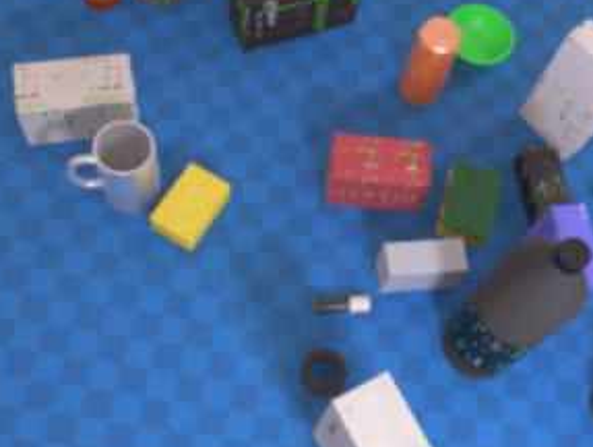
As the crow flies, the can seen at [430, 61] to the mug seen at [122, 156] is 392 millimeters.
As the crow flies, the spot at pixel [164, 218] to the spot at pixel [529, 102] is 500 millimeters.
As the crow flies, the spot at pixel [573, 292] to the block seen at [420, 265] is 243 millimeters.
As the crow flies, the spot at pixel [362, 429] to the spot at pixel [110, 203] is 443 millimeters.
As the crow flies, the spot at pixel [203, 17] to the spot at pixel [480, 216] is 461 millimeters.
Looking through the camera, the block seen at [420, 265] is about 968 millimeters away.
